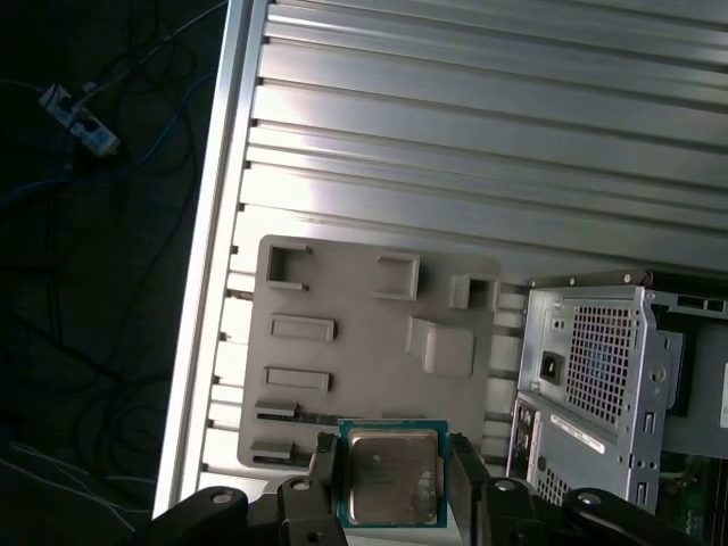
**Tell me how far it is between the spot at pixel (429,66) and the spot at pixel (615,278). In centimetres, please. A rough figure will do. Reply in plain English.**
roughly 27 cm

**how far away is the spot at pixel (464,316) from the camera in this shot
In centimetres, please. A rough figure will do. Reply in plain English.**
About 41 cm.

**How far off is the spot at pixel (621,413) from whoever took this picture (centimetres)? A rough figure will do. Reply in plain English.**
It's roughly 25 cm from the lens.

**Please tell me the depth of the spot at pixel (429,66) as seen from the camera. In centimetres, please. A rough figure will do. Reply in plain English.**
Around 42 cm.

